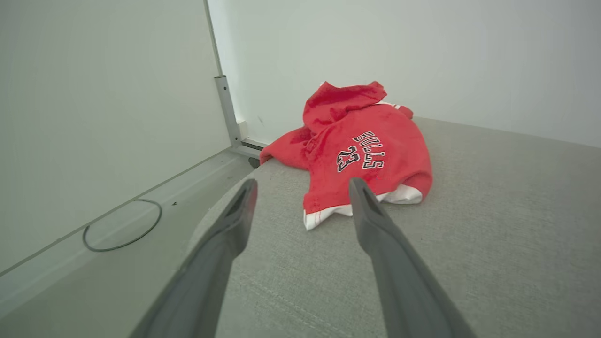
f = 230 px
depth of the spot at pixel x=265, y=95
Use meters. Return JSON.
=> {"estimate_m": 0.951}
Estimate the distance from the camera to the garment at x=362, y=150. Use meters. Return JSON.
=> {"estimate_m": 0.274}
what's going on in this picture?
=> a gripper's two dark fingers point toward a crumpled red jersey lying on a grey surface, with pale walls or panels behind it.
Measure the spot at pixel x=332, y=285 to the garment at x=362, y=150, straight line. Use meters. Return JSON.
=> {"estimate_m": 0.154}
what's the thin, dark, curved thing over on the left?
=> looks like a loop of cable or cord
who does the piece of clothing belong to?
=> can't tell from the photo
